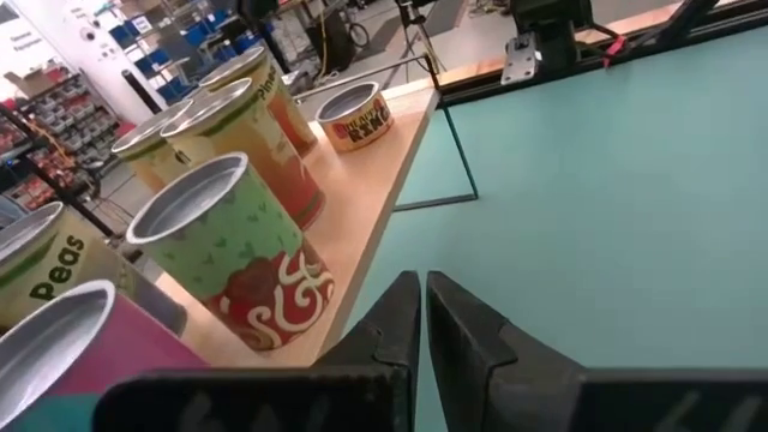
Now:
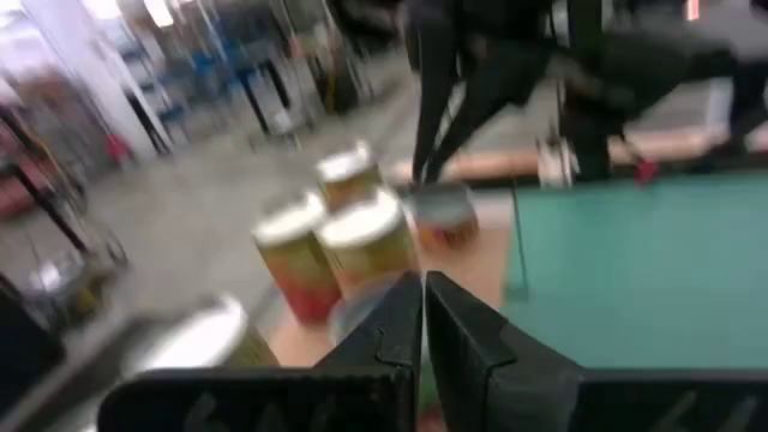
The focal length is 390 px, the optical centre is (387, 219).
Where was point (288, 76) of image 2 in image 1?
[281, 35]
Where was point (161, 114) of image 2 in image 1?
[164, 92]
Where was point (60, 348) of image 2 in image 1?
hidden
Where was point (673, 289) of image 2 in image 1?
[627, 167]
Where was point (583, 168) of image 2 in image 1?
[546, 57]
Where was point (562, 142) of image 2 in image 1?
[529, 40]
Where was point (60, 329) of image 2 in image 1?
hidden
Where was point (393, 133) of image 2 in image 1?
[391, 77]
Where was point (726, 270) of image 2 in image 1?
[688, 138]
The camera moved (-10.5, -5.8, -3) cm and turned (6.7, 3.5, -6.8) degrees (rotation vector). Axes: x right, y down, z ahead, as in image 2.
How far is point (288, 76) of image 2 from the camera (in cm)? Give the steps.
In image 1: (281, 35)
Lens distortion: small
With the camera's turn undone = (281, 35) rotated by (-6.7, -3.5, 6.8) degrees = (280, 73)
Shift in x = 280 - 288 = -8 px, too small to triangulate
Depth by eye ≈ 467.9 cm
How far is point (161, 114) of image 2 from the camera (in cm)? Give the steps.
In image 1: (164, 92)
Lens distortion: small
With the camera's turn undone = (164, 92) rotated by (-6.7, -3.5, 6.8) degrees = (154, 111)
Shift in x = 154 - 161 = -7 px, too small to triangulate
Depth by eye ≈ 503.1 cm
